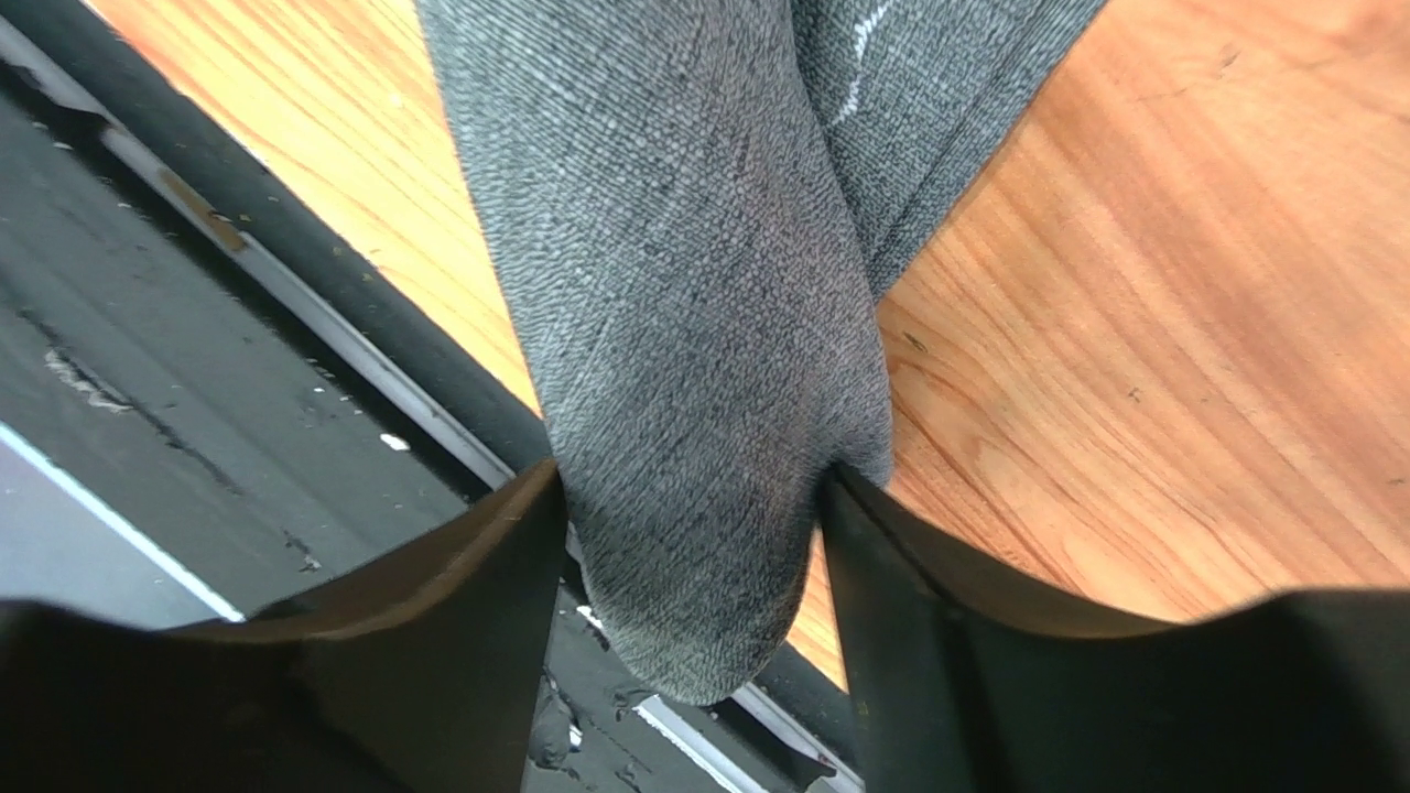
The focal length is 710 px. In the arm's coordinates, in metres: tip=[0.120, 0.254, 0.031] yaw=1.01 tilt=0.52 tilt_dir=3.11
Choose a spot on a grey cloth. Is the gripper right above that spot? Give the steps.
Grey cloth: at (727, 150)
Where the gripper would land: (693, 475)
Error right in the image: about 0.012 m
Error up in the image: about 0.068 m
Image right, in the arm's axes = (cos(yaw), sin(yaw)) = (cos(1.01), sin(1.01)) = (0.532, 0.847)
Image up, in the arm's axes = (-sin(yaw), cos(yaw)) = (-0.847, 0.532)
Move = error right * image right + error up * image up = 0.012 * (0.532, 0.847) + 0.068 * (-0.847, 0.532) = (-0.051, 0.046) m
Target = tip + move = (0.120, 0.254) + (-0.051, 0.046) = (0.069, 0.300) m
Distance to move = sqrt((-0.051)^2 + 0.046^2) = 0.069 m
Lined up (within 0.02 m)? 0.069 >= 0.02, so no
